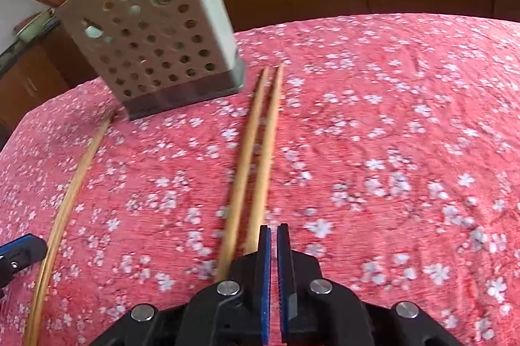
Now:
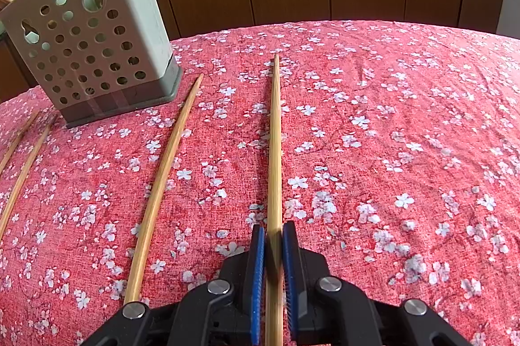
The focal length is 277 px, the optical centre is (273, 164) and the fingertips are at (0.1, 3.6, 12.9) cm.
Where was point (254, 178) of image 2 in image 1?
[335, 161]
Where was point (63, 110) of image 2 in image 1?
[126, 102]
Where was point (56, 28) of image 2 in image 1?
[121, 23]
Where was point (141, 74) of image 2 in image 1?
[211, 66]
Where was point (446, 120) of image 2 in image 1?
[495, 109]
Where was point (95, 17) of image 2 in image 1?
[164, 11]
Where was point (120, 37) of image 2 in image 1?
[190, 30]
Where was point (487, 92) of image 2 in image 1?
out of view
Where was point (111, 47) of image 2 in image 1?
[181, 40]
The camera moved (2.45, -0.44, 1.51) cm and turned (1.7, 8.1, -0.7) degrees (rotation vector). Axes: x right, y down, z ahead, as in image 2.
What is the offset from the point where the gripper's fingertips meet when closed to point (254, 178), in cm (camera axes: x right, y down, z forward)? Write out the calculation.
Same point in image 1: (335, 161)
Lens distortion: small
With the camera's turn undone = (335, 161) rotated by (-1.7, -8.1, 0.7) degrees = (295, 170)
Shift in x = 295 - 254 = 41 px
Pixels from centre = 295 - 273 = 22 px
Depth = (focal length * move right - pixels from centre * move ahead) / shift = (277 * 2.45 - 22 * 1.51) / 41 = (678.65 - 33.22) / 41 = 645.43 / 41 = 15.7 cm
Right of the camera = (x - centre x) * depth / focal length = (254 - 273) * 15.7 / 277 = -1.1 cm
Down from the camera = (y - centre y) * depth / focal length = (178 - 164) * 15.7 / 277 = 0.8 cm
Offset = (right, down, depth) - fingertips = (-1.1, 0.8, 15.7) - (0.1, 3.6, 12.9) = (-1.2, -2.8, 2.8) cm
Is that point where the fingertips would close? no
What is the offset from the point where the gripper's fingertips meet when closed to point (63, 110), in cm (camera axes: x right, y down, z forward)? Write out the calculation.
Same point in image 1: (126, 102)
Lens distortion: too large to triangulate
Estimated depth ≈ 20.6 cm
Right of the camera ≈ -20.3 cm
Down from the camera ≈ -5.2 cm
Offset = (right, down, depth) - fingertips = (-20.3, -5.2, 20.6) - (0.1, 3.6, 12.9) = (-20.4, -8.8, 7.7) cm
Is that point where the fingertips would close? no
